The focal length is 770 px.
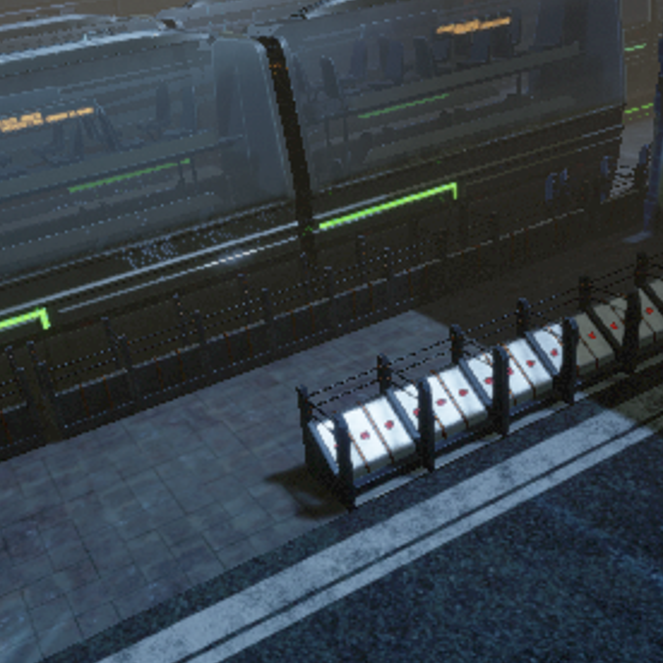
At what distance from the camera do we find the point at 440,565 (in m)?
8.32

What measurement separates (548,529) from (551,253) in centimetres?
796

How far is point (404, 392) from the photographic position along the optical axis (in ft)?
33.4

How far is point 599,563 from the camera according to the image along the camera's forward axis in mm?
8187

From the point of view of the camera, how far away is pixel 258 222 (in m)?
13.4

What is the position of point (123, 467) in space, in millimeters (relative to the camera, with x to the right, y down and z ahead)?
(-2914, 1892, 10419)

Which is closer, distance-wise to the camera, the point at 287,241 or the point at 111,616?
the point at 111,616

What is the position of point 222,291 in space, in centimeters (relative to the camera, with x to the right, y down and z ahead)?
(-199, -69, 1353)

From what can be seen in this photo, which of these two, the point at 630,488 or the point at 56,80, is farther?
the point at 56,80

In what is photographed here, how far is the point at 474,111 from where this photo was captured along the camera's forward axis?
60.7ft

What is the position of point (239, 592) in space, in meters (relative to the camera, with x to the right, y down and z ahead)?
(-1.03, 2.82, 8.18)

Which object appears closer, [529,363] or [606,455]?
[606,455]

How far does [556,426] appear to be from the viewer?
10.4 metres

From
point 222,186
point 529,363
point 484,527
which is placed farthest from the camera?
point 222,186

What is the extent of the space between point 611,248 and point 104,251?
976 centimetres

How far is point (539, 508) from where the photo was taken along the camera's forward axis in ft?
29.6

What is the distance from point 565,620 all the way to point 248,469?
4.35 meters

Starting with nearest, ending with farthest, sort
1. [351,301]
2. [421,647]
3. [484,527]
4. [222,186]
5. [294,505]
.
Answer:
[421,647]
[484,527]
[294,505]
[351,301]
[222,186]

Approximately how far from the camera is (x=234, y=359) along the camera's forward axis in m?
12.3

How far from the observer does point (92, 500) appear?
9804 mm

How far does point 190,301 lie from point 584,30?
10.8m

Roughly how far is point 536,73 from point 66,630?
53.7 ft

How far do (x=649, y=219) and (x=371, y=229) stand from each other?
18.7 feet
